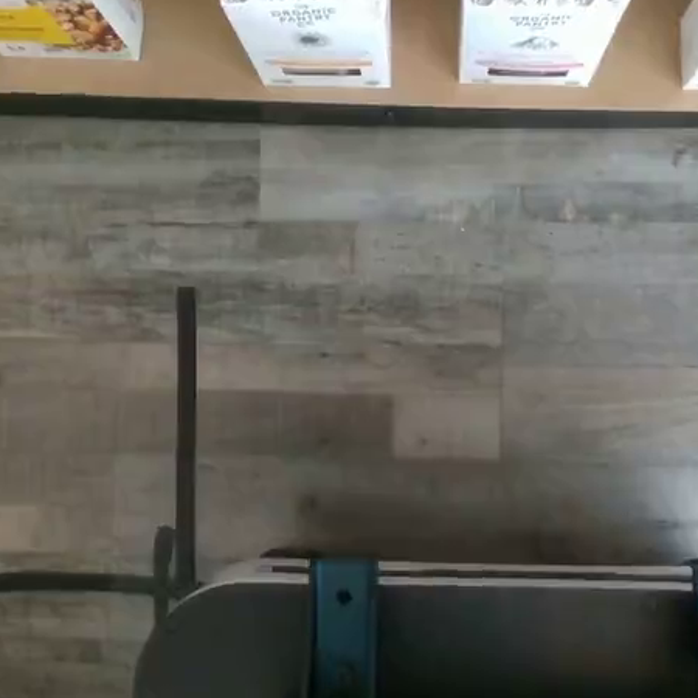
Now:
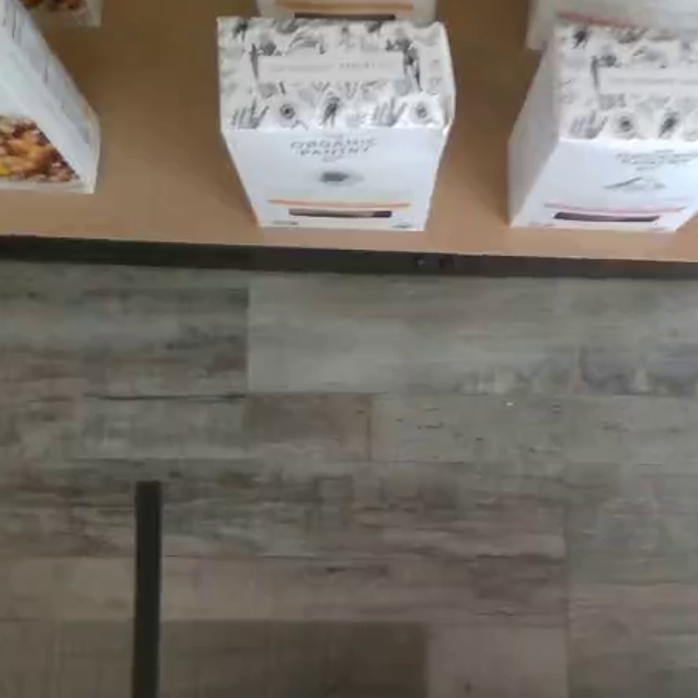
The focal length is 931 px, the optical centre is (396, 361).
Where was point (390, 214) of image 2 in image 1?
[359, 72]
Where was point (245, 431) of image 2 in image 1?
[258, 250]
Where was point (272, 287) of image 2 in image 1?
[278, 138]
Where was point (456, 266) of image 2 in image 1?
[419, 118]
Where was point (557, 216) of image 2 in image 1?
[490, 72]
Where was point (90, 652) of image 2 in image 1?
[147, 410]
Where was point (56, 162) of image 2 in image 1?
[109, 34]
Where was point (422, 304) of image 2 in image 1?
[396, 151]
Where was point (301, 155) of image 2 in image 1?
[281, 22]
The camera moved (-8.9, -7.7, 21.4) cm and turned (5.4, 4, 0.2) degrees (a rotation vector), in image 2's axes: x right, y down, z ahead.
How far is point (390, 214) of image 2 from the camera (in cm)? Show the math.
In image 1: (359, 72)
Lens distortion: small
Without the rotation = (359, 72) rotated by (-5.4, -4, -0.2) degrees = (294, 165)
Disparity in x = 294 - 390 = -96 px
Pixels from centre = 294 - 396 = -102 px
Depth = (focal length * move right - pixels from centre * move ahead) / disparity = (931 * (-8.9) - (-102) * 21.4) / (-96) = (-8285.9 - (-2182.8)) / (-96) = -6103.1 / (-96) = 63.6 cm
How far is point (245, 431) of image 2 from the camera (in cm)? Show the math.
In image 1: (258, 250)
Lens distortion: small
Without the rotation = (258, 250) rotated by (-5.4, -4, -0.2) degrees = (192, 338)
Disparity in y = 338 - 431 = -93 px
Pixels from centre = 338 - 361 = -23 px
Depth = (focal length * move down - pixels from centre * move ahead) / disparity = (931 * (-7.7) - (-23) * 21.4) / (-93) = (-7168.7 - (-492.2)) / (-93) = -6676.5 / (-93) = 71.8 cm
